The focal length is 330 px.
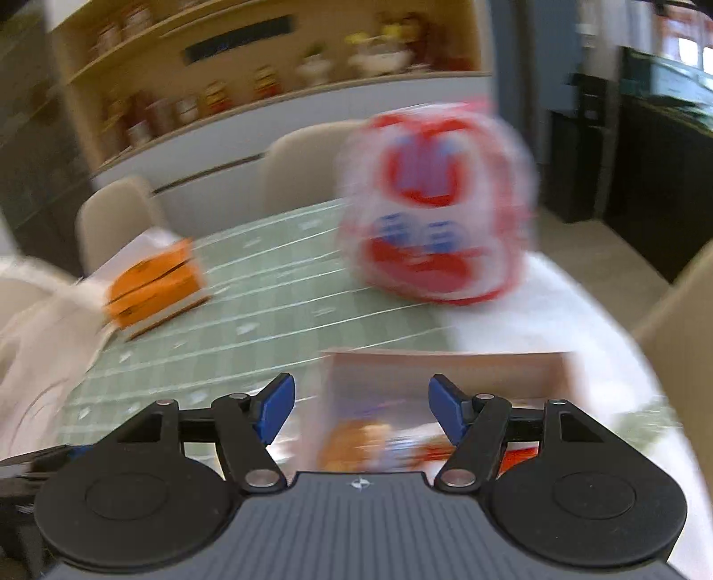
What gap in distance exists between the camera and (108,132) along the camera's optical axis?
3.356 feet

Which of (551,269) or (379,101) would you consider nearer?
(551,269)

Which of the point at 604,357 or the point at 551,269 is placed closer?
the point at 604,357

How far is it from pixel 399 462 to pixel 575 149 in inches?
83.15

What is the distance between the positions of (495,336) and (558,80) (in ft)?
8.28

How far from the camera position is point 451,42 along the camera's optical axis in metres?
1.04

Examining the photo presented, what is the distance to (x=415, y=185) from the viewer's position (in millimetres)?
291

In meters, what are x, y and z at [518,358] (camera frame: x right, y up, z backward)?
(0.118, -0.042, -0.226)

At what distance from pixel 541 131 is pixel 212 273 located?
2696 mm

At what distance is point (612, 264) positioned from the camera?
1490mm

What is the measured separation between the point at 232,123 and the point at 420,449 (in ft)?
3.98

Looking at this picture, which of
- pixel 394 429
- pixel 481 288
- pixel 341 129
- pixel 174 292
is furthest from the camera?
pixel 341 129

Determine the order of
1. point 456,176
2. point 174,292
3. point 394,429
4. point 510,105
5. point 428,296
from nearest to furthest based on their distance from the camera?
point 394,429 < point 456,176 < point 428,296 < point 174,292 < point 510,105

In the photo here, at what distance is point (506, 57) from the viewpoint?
199.4 centimetres

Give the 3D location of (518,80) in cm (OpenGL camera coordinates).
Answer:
(132.2, 184.9, -209.5)

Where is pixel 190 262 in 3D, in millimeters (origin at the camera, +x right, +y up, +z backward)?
(-232, 54, -412)

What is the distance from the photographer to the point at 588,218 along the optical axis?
182.0cm

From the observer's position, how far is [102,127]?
1003 mm

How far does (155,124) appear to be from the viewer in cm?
108.2

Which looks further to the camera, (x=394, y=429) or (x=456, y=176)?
(x=456, y=176)

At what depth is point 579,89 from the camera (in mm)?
1410

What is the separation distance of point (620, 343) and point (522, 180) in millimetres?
194

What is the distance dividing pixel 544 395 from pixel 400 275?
0.624 feet
